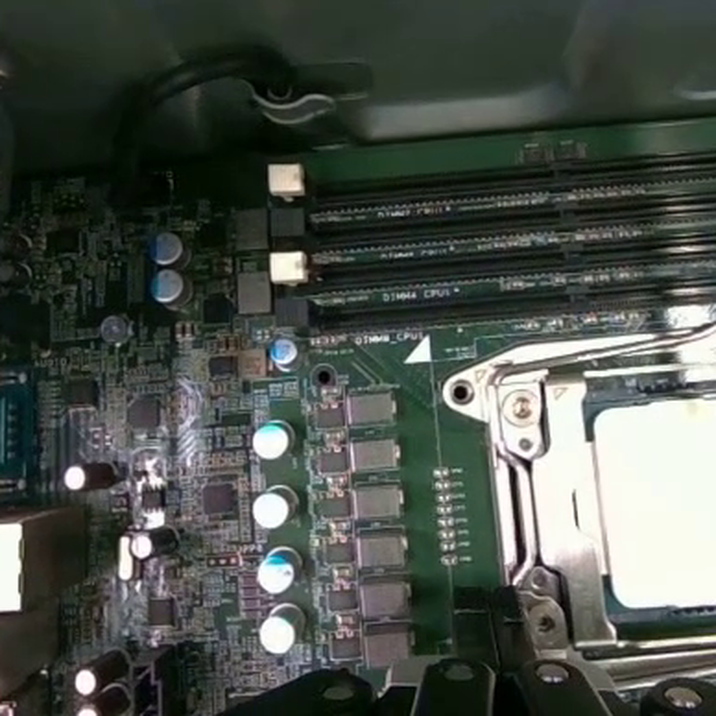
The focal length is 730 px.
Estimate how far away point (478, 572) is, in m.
0.164
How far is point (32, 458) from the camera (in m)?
0.170
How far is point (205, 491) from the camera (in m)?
0.169
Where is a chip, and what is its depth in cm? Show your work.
Position in the image: (382, 501)
Opposite edges: (354, 504), (403, 500)
Size in the image = √((403 - 354)² + (504 - 500)²) = 49 px
Physical size ≈ 1.1 cm
Depth = focal length × physical size / size in the image = 730 × 1.1 / 49 = 16.4 cm
